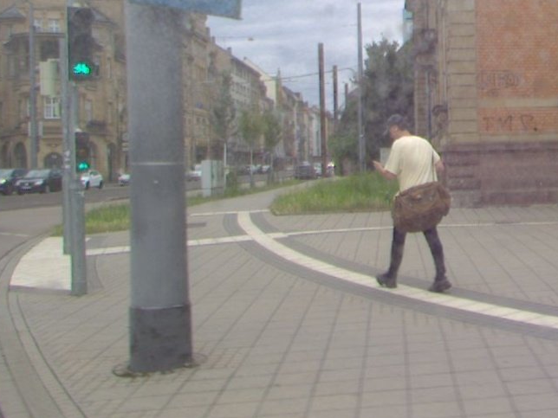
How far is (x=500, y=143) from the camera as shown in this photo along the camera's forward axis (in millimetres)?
19988

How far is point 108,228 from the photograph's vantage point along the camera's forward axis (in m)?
19.8

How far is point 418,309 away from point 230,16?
301 cm

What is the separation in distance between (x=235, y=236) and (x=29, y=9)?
2835 inches

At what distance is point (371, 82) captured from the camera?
6405 centimetres

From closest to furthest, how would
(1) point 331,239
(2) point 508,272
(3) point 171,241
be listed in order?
(3) point 171,241 → (2) point 508,272 → (1) point 331,239

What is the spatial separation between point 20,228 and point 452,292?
1475 centimetres

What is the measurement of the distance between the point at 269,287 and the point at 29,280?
3.80m

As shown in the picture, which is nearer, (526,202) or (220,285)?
(220,285)

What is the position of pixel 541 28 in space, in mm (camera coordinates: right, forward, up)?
(6336, 19790, 4215)

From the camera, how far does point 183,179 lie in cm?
651

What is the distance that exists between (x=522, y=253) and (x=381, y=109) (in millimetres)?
54425

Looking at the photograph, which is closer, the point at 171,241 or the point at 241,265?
the point at 171,241

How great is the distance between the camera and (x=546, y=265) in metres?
9.67

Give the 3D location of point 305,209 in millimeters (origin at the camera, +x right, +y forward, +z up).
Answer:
(677, 20891, 10)

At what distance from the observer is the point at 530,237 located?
12.7 m

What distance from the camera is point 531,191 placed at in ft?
65.4

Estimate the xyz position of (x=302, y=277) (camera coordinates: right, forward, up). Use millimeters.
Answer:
(315, 10271, -771)

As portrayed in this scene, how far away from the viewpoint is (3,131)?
275ft

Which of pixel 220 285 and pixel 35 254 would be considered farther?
pixel 35 254

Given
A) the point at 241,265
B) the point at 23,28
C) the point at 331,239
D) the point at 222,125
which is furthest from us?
the point at 23,28

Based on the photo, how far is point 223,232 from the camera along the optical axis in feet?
55.6

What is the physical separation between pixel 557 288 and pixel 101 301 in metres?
4.85
